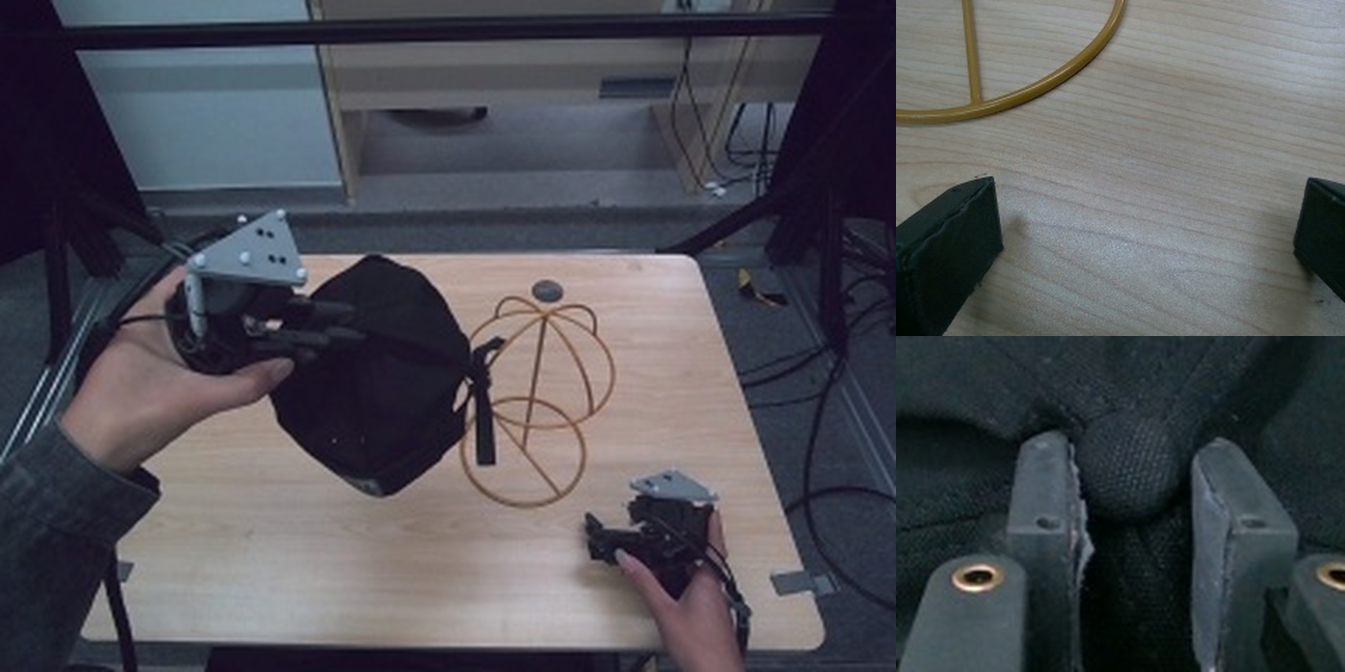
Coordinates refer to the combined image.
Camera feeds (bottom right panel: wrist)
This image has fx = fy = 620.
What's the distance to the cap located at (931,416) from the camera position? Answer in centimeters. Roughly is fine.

12 centimeters

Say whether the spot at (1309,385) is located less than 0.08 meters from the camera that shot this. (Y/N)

N

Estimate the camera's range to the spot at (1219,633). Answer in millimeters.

89 millimeters

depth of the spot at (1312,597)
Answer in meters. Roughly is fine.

0.07 meters

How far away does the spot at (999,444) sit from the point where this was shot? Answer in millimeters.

120 millimeters

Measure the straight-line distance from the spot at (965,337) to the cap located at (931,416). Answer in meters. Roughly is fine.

0.03 meters

